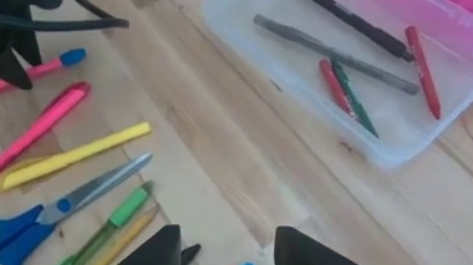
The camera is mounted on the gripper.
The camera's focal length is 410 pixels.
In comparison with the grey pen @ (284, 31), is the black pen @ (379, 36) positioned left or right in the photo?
Right.
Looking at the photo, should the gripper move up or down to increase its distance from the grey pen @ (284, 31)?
Down.
